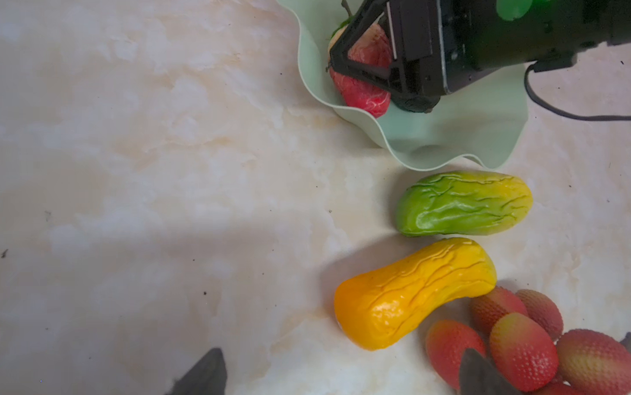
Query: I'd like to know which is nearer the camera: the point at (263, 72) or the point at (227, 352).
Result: The point at (227, 352)
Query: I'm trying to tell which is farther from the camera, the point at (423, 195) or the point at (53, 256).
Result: The point at (423, 195)
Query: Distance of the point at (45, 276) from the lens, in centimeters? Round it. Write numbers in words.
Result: Seventeen centimetres
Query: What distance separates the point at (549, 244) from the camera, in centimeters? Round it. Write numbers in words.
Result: Twenty-seven centimetres
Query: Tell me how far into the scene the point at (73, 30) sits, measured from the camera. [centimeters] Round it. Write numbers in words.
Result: Twenty-two centimetres
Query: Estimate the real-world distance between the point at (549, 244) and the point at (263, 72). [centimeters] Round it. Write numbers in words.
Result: Thirty-two centimetres
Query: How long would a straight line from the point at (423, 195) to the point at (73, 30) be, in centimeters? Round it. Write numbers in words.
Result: Twenty-seven centimetres
